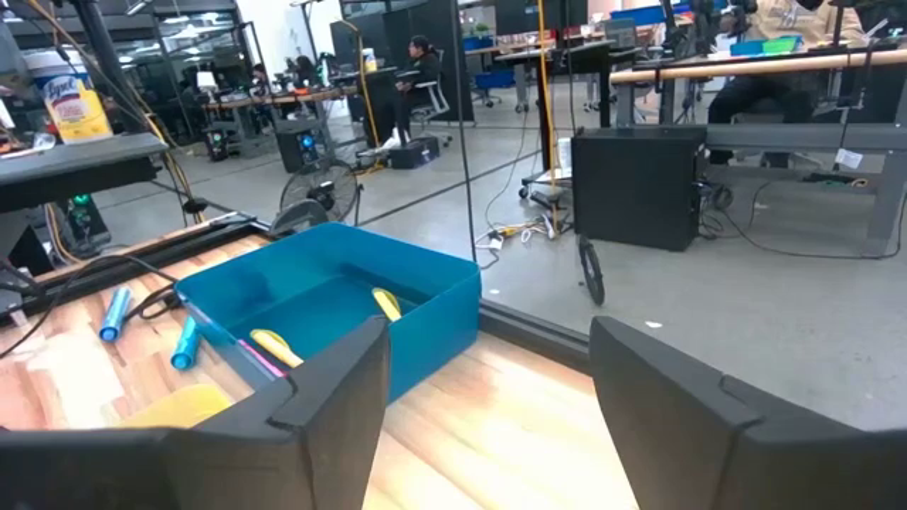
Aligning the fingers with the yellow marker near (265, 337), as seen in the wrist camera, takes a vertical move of 164 mm down.
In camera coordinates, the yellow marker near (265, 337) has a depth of 428 mm.
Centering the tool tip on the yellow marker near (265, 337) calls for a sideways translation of 182 mm to the left.
